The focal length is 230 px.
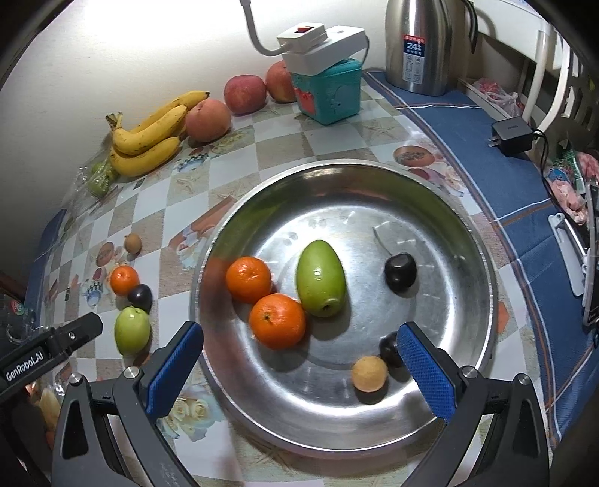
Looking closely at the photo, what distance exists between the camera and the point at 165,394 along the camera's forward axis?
0.205 ft

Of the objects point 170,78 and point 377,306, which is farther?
point 170,78

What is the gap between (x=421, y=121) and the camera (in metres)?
0.254

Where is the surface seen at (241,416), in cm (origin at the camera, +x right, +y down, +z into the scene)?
(-3.7, 10.3, 12.0)

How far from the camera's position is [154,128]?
0.882 ft

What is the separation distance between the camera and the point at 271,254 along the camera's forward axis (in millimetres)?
203

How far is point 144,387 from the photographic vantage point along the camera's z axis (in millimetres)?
56

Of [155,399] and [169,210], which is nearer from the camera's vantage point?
[155,399]

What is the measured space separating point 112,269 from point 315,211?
0.921 ft

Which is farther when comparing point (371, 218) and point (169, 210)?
point (169, 210)

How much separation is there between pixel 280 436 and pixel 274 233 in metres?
0.166

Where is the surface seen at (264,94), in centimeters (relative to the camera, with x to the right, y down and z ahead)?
(-5.6, -27.2, 31.0)

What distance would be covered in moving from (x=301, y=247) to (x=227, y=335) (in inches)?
3.84

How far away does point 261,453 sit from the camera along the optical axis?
0.131m

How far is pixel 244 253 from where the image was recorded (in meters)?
0.199

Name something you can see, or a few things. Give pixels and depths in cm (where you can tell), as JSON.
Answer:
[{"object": "steel kettle", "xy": [423, 45]}, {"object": "small yellow fruit", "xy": [369, 374], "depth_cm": 13.0}, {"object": "teal box", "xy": [330, 93], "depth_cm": 22.8}, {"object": "black charger", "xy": [511, 135]}, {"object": "steel bowl", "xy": [374, 187], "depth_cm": 19.5}, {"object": "green fruit", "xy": [320, 278], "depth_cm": 15.1}]

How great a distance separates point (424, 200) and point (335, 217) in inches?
3.29

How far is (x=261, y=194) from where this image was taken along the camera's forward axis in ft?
0.650
